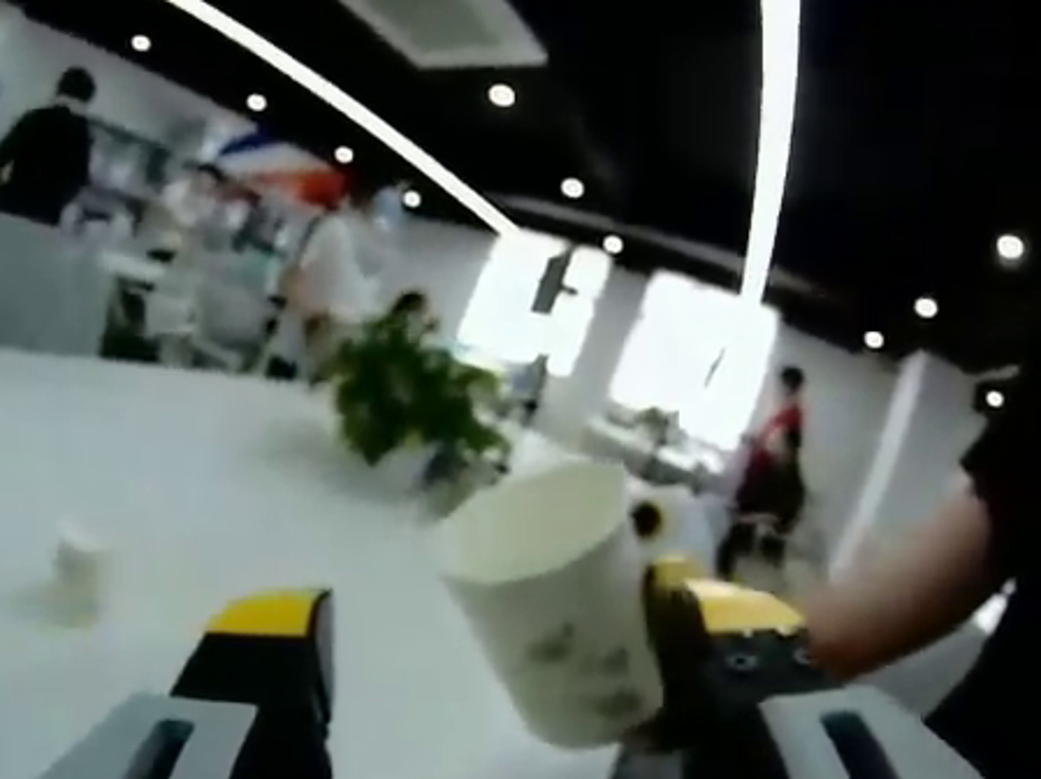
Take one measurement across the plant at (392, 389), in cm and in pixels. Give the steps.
True size: about 30.9 cm
Endpoints: (334, 387), (498, 395)
Size in the image = sqrt((498 - 334)^2 + (395 - 387)^2) = 164 px
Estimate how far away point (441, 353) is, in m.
0.94
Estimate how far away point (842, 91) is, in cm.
179.5
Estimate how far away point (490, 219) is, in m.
5.79
